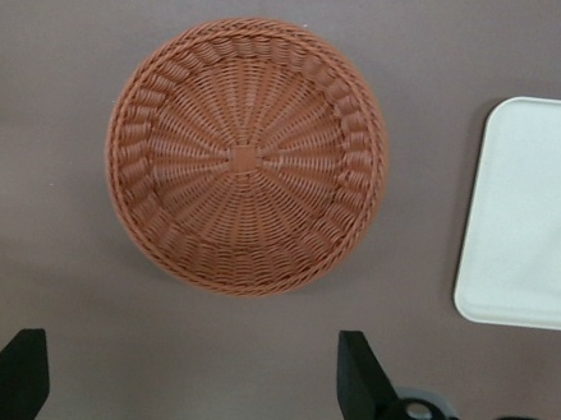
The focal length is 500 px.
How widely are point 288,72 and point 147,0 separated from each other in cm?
17.2

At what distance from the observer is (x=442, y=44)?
1.780ft

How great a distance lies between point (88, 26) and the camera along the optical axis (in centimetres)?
51.7

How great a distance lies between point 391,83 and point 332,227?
17.1 cm

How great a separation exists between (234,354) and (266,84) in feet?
1.085

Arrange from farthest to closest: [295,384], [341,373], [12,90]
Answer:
1. [295,384]
2. [12,90]
3. [341,373]

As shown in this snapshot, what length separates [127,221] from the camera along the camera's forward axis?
519 mm

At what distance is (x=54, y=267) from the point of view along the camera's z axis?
1.919ft

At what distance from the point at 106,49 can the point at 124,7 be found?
50 millimetres

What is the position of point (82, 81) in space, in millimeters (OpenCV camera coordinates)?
(-223, -145, 532)

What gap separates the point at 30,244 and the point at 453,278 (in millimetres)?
508

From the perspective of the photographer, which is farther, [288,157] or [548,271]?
[548,271]

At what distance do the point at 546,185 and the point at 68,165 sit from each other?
1.793 feet

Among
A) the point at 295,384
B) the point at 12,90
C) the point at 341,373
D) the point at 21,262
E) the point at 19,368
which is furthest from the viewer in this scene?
the point at 295,384

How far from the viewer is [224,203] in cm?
56.4

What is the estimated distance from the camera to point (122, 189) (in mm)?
513

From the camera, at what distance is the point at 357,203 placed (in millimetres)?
535

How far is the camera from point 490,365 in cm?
64.2

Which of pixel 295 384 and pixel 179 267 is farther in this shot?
pixel 295 384

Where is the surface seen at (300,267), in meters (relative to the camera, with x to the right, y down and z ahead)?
(0.021, 0.062, 0.551)

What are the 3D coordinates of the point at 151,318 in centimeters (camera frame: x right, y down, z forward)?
(-16.0, 13.4, 60.8)

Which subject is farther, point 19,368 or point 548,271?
point 548,271

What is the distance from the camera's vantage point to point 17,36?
51.5 centimetres
